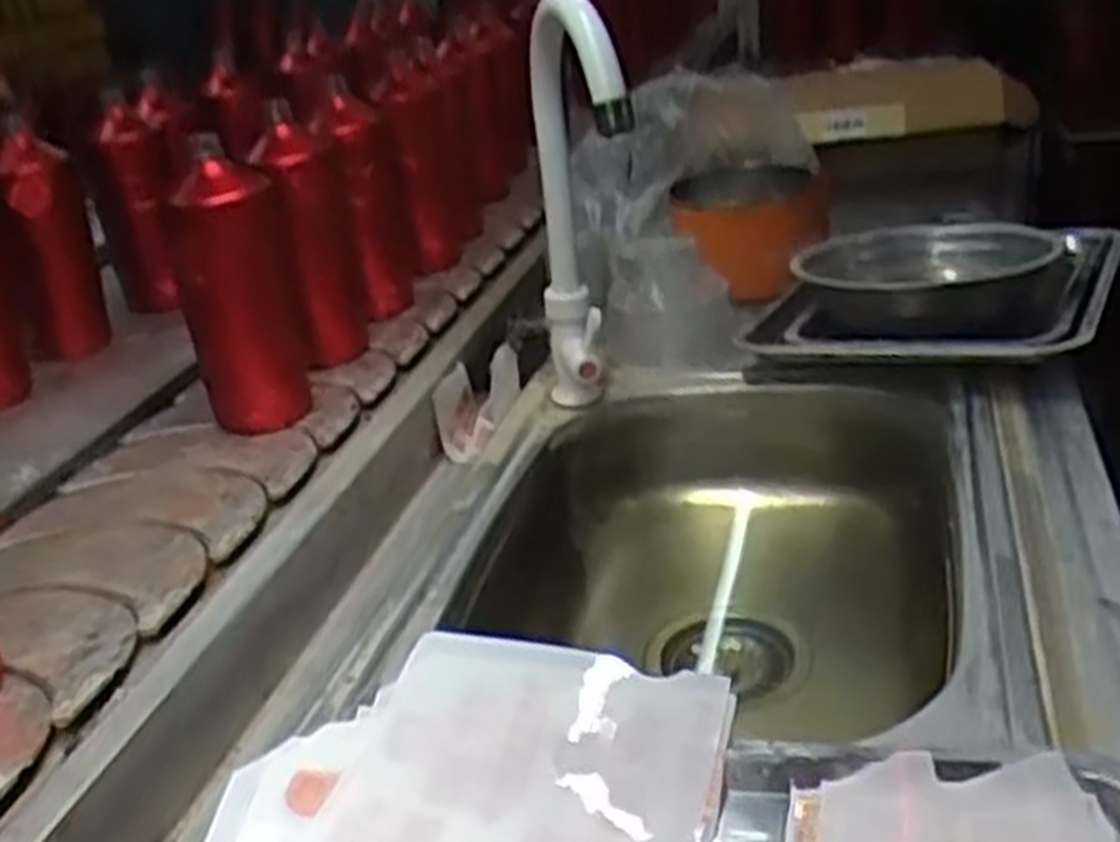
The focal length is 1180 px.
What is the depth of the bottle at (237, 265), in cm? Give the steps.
Opposite edges: (208, 133), (263, 433)
True span ≈ 23.7 cm
Apparent span = sqrt((263 - 208)^2 + (433 - 133)^2) = 305 px
Depth = focal length * true span / apparent span = 1180 * 23.7 / 305 = 91.7 cm
